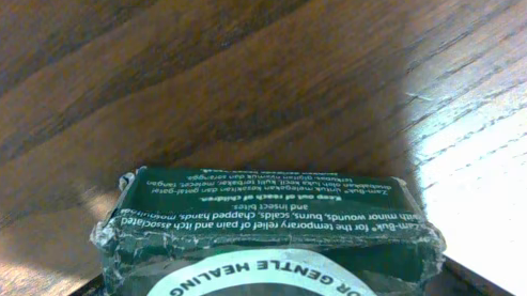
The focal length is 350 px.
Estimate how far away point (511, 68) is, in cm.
7.3
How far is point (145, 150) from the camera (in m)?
0.08
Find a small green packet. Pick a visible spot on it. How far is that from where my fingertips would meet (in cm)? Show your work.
Where the fingertips would meet: at (264, 289), depth ~ 9.5 cm
Small green packet: at (272, 261), depth ~ 6.2 cm
Ahead = object depth - fingertip depth = 6.2 - 9.5 = -3.3 cm
Right of the fingertips ~ 0.1 cm
Down from the fingertips ~ -1.7 cm
Total distance = sqrt(ahead**2 + right**2 + down**2) = sqrt((-3.3)**2 + 0.1**2 + (-1.7)**2) = 3.7 cm
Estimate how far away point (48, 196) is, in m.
0.08
